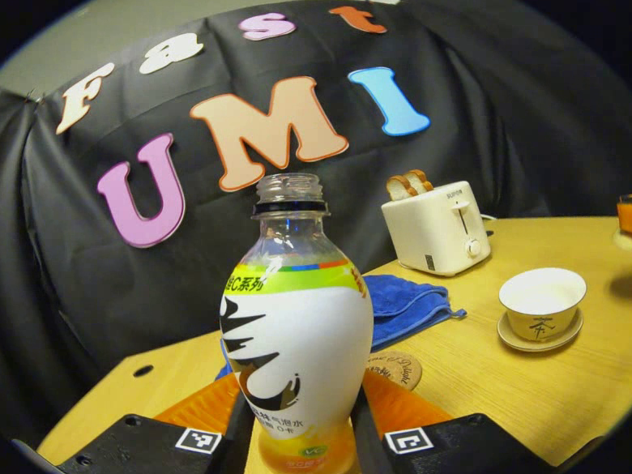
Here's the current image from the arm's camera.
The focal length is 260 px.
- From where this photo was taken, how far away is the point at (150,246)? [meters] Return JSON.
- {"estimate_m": 0.628}
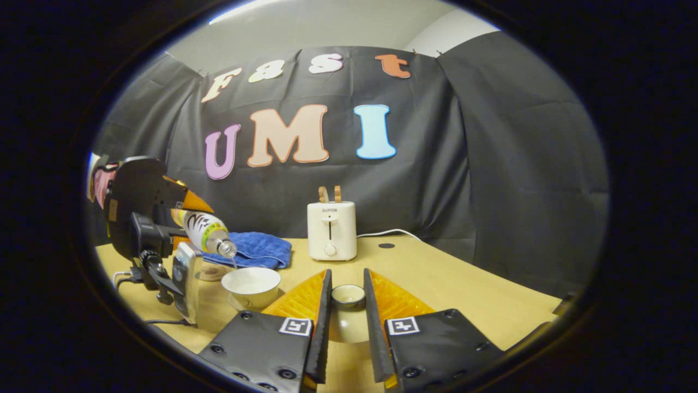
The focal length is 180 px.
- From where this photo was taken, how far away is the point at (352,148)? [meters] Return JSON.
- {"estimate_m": 0.739}
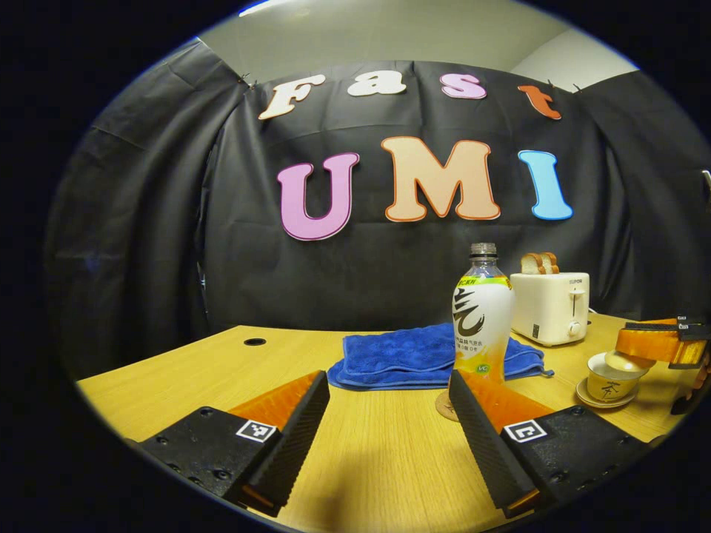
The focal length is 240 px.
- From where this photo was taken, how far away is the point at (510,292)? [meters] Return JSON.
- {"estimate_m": 0.194}
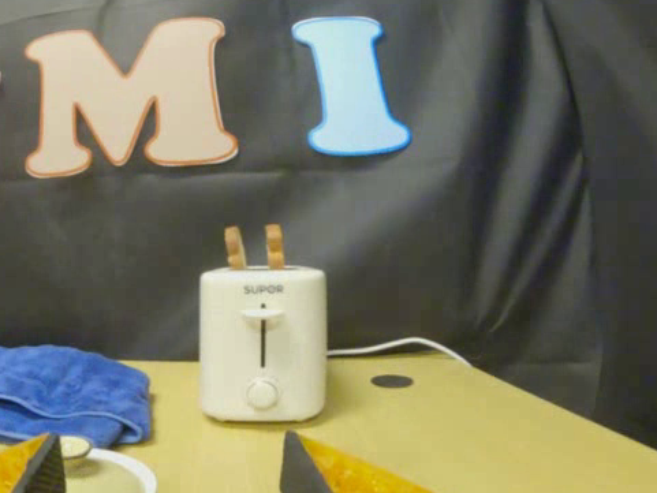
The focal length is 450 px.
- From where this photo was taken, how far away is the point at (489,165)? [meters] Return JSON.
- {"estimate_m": 0.751}
